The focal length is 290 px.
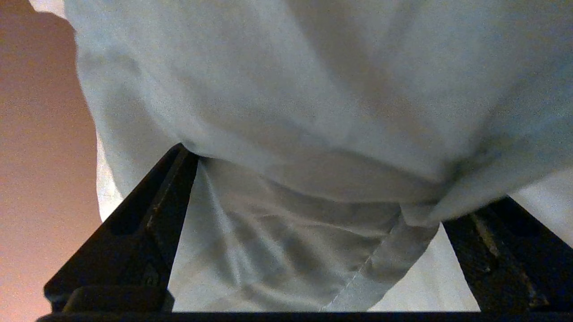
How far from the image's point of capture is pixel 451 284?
0.193m

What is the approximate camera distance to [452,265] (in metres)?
0.191

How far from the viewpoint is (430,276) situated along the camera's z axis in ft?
0.670

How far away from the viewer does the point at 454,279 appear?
191 millimetres
